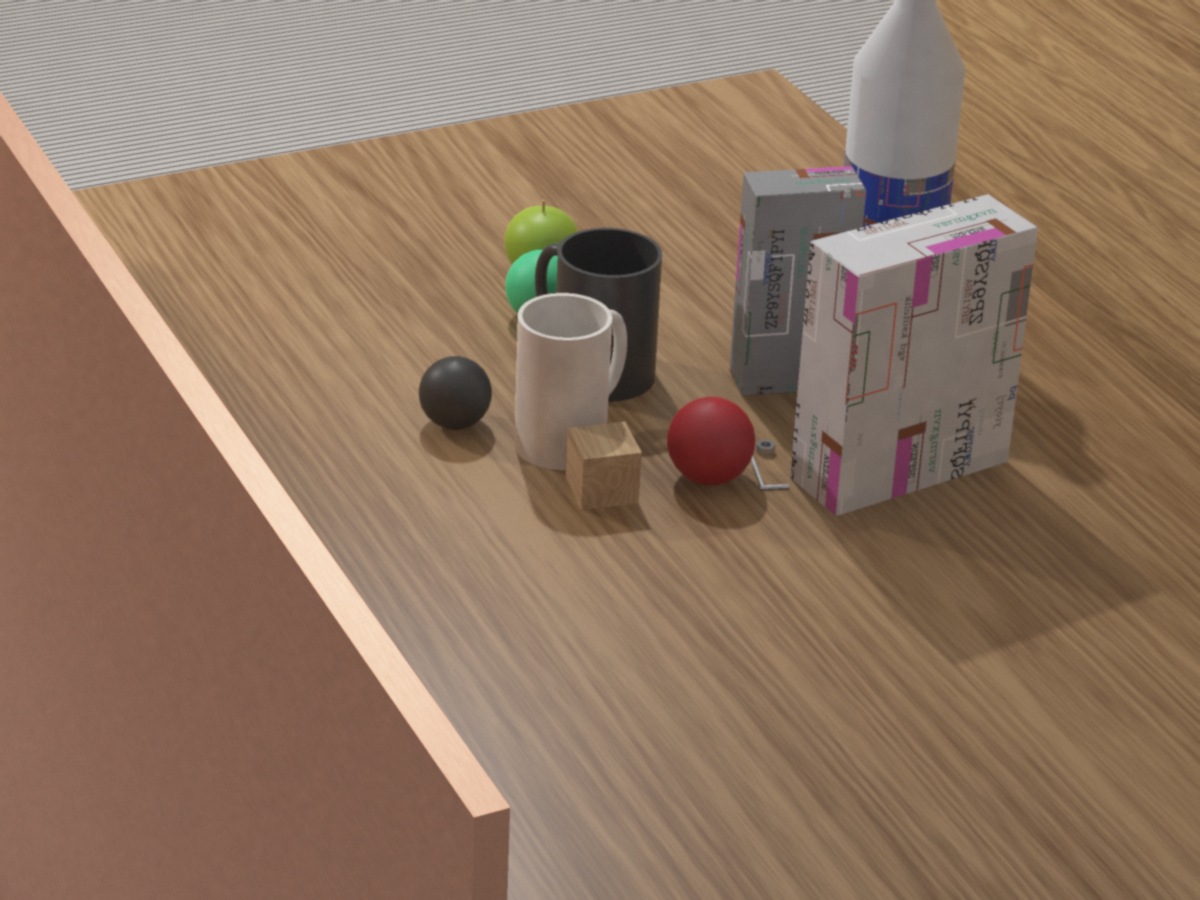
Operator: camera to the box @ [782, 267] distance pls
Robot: approximately 7.7 feet
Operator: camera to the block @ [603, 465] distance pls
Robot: approximately 7.4 feet
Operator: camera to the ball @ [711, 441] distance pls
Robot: approximately 7.4 feet
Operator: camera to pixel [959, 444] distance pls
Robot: approximately 7.6 feet
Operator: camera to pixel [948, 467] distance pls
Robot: approximately 7.6 feet
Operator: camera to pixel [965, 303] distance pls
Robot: approximately 7.3 feet
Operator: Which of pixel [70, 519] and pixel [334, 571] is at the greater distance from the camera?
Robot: pixel [70, 519]
